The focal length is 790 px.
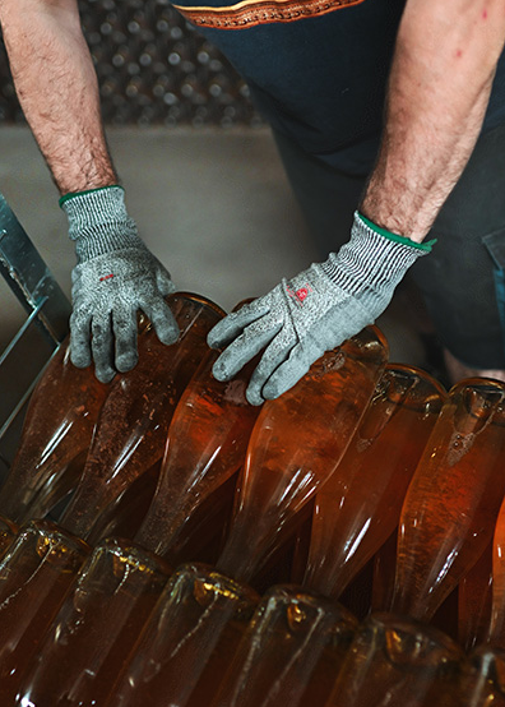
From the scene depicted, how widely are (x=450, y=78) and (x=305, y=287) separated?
241 millimetres

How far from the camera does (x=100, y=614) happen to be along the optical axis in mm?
453

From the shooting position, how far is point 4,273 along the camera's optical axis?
0.77m

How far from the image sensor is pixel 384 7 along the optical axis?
92 centimetres

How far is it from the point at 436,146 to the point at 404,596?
1.57ft

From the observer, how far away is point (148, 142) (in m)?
2.12

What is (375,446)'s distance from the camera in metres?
0.56

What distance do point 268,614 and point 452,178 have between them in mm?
565

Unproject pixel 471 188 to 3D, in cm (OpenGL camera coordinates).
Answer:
(31, 23, -113)

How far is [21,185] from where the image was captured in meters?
2.12

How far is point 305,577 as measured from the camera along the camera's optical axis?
0.53 metres

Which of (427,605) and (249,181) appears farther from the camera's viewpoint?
(249,181)

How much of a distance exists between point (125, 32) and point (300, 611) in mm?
1735

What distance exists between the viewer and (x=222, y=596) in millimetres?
441

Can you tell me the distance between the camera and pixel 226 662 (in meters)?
0.43

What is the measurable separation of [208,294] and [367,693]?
4.56ft

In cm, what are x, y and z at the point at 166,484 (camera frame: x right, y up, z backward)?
(-6, -9, -57)

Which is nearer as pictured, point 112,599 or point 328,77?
point 112,599

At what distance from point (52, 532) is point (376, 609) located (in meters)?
0.21

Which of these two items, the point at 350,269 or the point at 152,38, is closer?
the point at 350,269

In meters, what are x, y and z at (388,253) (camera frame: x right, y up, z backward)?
(0.14, 0.10, -0.82)

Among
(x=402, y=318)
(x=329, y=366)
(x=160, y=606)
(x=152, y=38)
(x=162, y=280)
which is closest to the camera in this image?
(x=160, y=606)

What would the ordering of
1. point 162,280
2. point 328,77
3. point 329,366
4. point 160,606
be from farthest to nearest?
1. point 328,77
2. point 162,280
3. point 329,366
4. point 160,606
